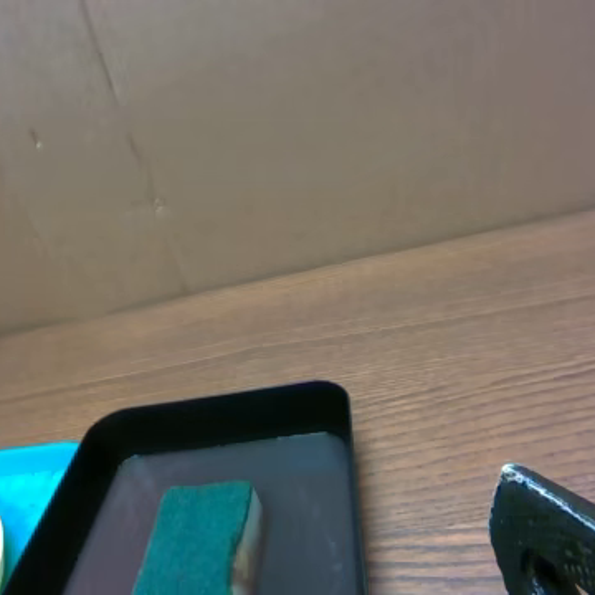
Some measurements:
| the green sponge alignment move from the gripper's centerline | 1.7 centimetres to the left, then 16.3 centimetres down |
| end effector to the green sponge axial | 12.2 centimetres |
